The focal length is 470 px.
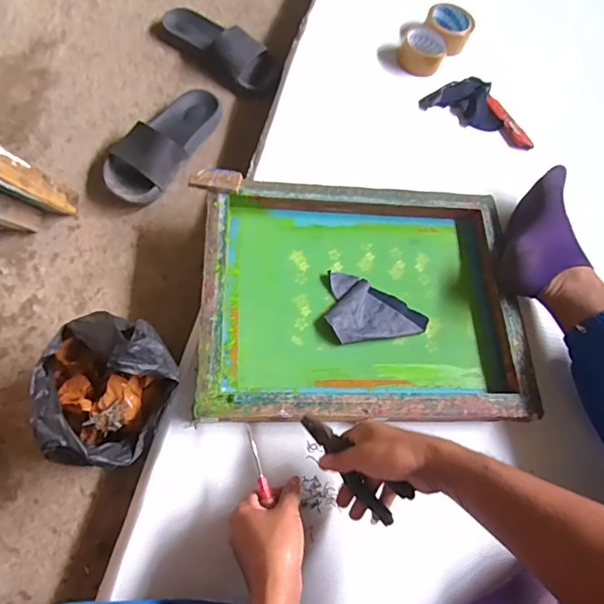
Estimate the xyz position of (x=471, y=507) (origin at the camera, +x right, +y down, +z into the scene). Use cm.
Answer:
(15.7, 19.1, 43.2)

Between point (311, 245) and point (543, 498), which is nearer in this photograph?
point (543, 498)

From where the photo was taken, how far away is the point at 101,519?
0.602m

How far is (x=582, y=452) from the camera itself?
0.639m

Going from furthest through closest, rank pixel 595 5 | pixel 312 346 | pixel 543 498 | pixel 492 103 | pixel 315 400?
pixel 595 5 > pixel 492 103 > pixel 312 346 > pixel 315 400 > pixel 543 498

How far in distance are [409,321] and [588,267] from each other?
25.3 cm

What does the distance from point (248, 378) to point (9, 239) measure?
0.450 m

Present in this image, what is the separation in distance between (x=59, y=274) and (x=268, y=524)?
0.506 meters

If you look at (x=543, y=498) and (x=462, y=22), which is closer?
(x=543, y=498)

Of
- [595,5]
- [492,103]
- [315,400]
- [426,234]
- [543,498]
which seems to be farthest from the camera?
[595,5]

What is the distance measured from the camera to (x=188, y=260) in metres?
0.750

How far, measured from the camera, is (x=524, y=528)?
0.394m

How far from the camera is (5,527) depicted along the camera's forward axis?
586 millimetres

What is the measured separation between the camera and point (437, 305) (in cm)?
69.9

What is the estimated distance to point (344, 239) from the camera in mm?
728

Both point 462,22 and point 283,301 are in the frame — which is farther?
point 462,22

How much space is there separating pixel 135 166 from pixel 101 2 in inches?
17.60

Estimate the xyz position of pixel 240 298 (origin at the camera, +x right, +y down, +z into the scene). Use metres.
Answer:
(-0.089, -0.006, 0.671)

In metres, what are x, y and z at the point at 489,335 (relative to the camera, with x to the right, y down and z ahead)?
(0.271, 0.048, 0.673)

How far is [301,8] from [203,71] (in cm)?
24.2

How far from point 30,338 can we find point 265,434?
378 mm

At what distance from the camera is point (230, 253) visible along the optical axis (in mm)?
691

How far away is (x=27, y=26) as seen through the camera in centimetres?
89.5
